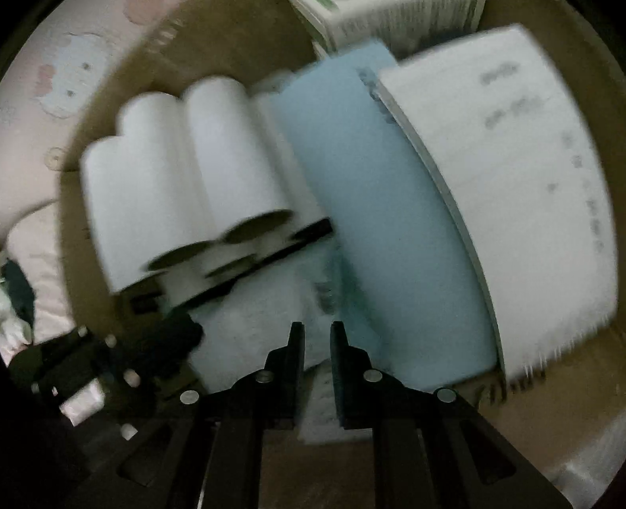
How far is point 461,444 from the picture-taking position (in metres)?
0.038

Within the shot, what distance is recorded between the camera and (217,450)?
0.128 ft

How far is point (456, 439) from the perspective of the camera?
1.58 inches

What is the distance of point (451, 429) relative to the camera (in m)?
0.044

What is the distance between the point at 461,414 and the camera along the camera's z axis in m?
0.049

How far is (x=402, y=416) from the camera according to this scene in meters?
0.052

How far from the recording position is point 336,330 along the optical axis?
0.110 metres
